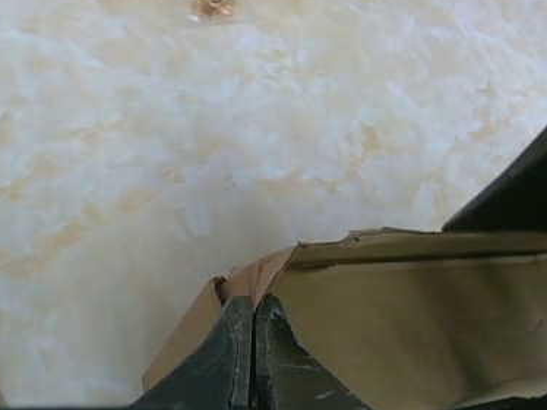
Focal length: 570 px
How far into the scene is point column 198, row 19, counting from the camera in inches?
The depth is 13.2 inches.

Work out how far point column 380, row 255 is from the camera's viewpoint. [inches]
I'd estimate 7.4 inches.

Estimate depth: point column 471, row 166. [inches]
Around 15.5 inches.

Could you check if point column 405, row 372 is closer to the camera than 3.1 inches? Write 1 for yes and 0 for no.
0

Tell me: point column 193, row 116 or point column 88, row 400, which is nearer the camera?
Point column 88, row 400 is nearer the lens.

